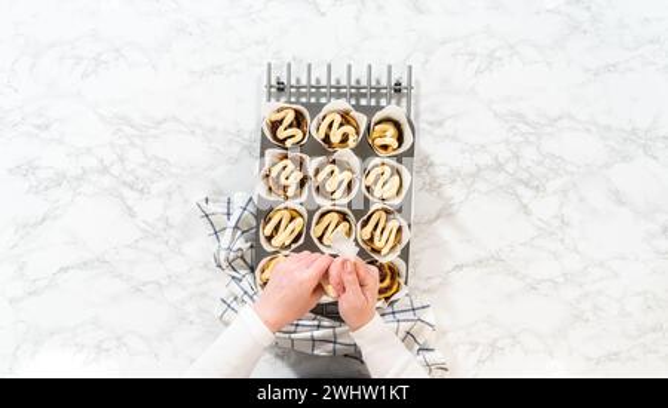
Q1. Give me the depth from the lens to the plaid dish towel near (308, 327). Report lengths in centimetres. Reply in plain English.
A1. The estimated depth of the plaid dish towel near (308, 327) from the camera is 170.7 centimetres.

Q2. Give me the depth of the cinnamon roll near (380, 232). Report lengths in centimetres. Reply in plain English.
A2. The estimated depth of the cinnamon roll near (380, 232) from the camera is 166.9 centimetres.

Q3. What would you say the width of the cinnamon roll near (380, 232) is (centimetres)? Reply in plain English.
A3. The estimated width of the cinnamon roll near (380, 232) is 7.7 centimetres.

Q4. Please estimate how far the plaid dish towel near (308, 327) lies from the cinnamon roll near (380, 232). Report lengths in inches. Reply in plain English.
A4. The vector from the plaid dish towel near (308, 327) to the cinnamon roll near (380, 232) has a length of 7.9 inches.

